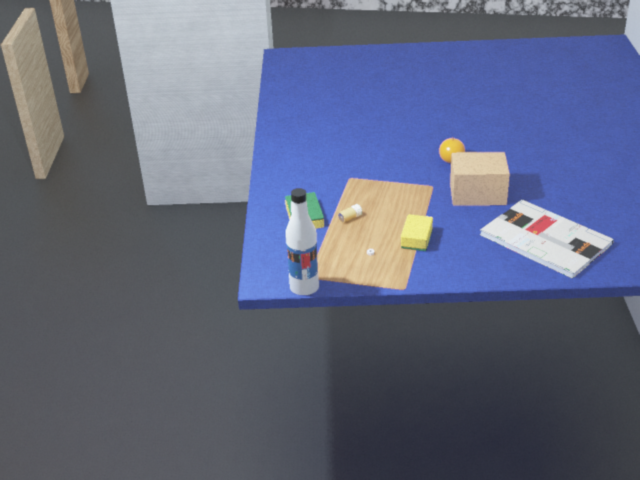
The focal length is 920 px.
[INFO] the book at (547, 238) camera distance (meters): 1.98
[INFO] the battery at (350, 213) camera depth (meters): 2.07
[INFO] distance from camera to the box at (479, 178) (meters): 2.07
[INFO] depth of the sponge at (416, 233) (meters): 1.98
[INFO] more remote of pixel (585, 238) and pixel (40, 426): pixel (40, 426)
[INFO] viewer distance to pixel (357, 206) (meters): 2.08
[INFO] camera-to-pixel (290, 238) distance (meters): 1.80
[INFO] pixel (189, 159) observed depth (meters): 3.38
